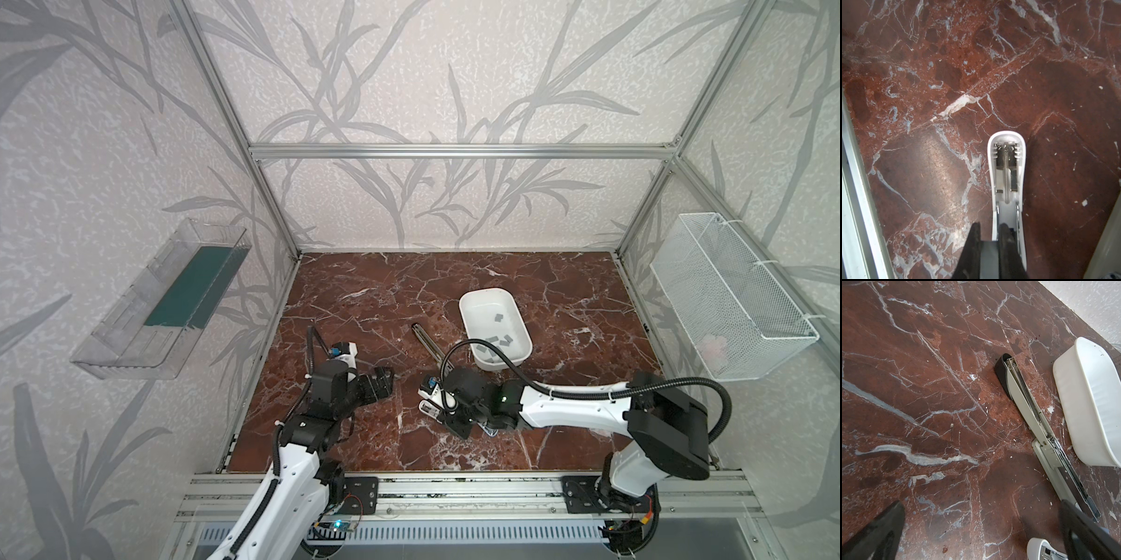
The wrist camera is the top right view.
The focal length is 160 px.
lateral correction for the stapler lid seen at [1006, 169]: Right
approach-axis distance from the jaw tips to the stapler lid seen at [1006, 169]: 1.5in
